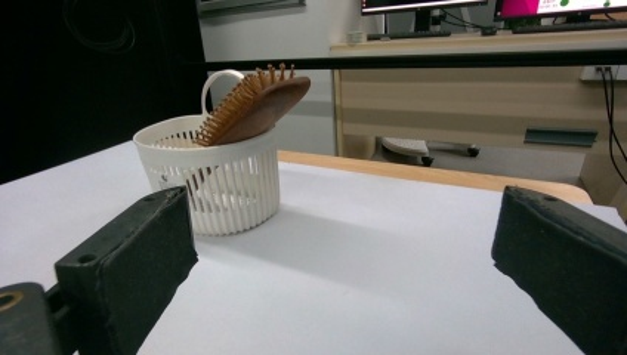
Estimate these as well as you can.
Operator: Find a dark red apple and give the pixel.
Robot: not in frame
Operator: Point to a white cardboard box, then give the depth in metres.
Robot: not visible
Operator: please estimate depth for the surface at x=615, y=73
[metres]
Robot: 1.039
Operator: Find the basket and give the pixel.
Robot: x=215, y=181
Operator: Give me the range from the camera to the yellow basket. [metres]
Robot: yellow basket not found
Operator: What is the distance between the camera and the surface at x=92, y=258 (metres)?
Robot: 0.061
